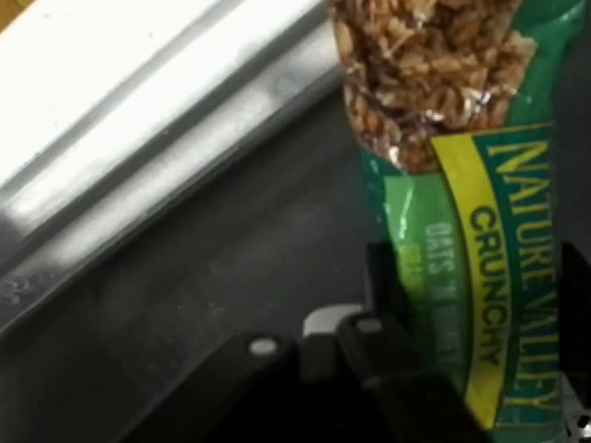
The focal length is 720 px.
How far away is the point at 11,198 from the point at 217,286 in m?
0.161

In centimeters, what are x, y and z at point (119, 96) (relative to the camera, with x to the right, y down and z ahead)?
(-6.0, -4.3, 25.1)

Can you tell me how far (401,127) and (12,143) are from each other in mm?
177

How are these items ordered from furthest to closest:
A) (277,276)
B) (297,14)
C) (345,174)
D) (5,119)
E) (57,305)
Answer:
1. (277,276)
2. (345,174)
3. (57,305)
4. (5,119)
5. (297,14)

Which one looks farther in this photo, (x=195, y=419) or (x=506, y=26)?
(x=506, y=26)

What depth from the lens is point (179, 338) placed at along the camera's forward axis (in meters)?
0.427

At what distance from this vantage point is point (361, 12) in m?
0.135

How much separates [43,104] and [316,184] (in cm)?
16.0

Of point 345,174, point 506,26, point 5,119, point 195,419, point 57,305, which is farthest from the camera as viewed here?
point 345,174

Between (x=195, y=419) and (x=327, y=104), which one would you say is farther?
(x=327, y=104)

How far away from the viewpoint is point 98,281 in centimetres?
39.7

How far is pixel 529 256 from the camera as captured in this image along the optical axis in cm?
14.2

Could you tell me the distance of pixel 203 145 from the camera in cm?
25.6

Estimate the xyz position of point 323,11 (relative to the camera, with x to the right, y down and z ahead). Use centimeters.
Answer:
(0.9, -6.7, 22.9)

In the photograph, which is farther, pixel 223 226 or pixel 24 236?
pixel 223 226

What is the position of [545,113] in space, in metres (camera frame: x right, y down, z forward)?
(0.048, -0.021, 0.135)

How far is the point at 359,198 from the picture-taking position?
1.255 ft

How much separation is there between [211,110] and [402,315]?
0.414 feet

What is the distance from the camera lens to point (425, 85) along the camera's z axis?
0.136 meters

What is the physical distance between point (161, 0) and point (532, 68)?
14.5cm

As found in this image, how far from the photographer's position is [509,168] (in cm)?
13.7

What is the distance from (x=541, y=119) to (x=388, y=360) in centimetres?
5.7

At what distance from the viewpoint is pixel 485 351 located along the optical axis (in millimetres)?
149
